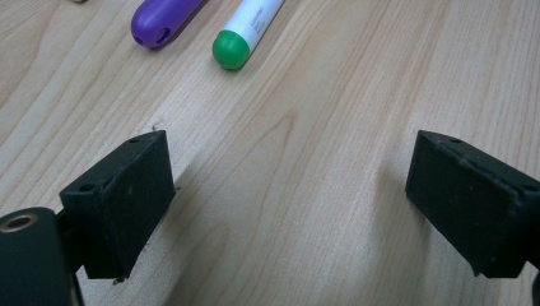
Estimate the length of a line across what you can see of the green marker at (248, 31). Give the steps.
Real span ≈ 1.5 cm
Opposite edges: (229, 19), (260, 38)
Span in pixels = sqrt((260 - 229)^2 + (38 - 19)^2) = 36 px
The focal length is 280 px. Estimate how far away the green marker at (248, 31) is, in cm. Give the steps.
Depth = focal length * real span / span in pixels = 280 * 1.5 / 36 = 11.7 cm
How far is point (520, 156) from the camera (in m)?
0.105
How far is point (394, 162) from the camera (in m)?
0.103
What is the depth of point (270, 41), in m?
0.127
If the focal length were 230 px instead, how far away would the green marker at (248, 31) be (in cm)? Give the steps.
Depth = focal length * real span / span in pixels = 230 * 1.5 / 36 = 9.6 cm
